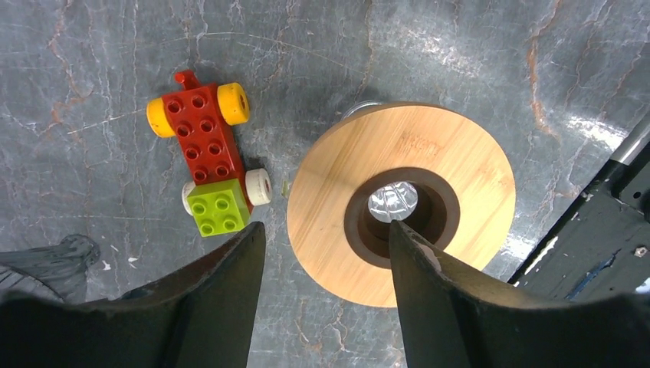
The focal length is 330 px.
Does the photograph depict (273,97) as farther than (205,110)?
Yes

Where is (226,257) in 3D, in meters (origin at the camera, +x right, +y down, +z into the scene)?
(-0.031, 0.022, 0.098)

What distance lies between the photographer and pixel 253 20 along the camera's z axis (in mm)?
218

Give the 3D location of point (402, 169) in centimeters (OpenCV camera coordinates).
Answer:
(3.5, -0.7, 16.1)

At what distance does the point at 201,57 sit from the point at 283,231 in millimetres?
149

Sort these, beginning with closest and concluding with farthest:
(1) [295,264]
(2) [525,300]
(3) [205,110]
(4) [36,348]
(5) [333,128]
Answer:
1. (4) [36,348]
2. (2) [525,300]
3. (5) [333,128]
4. (3) [205,110]
5. (1) [295,264]

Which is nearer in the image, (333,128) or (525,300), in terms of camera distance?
(525,300)

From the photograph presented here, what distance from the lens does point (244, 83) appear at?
23.4cm

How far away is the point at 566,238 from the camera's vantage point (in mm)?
299

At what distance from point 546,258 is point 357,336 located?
19.7 centimetres

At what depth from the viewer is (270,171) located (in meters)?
0.262

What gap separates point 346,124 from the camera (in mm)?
151

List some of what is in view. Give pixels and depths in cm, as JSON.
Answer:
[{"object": "brick toy car", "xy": [207, 154], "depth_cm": 22.6}]

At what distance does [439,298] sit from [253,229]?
0.244ft

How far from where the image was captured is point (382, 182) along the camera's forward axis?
0.163 m

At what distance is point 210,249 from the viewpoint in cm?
29.1

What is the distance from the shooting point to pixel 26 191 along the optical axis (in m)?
0.262

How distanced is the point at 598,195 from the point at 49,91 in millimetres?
437
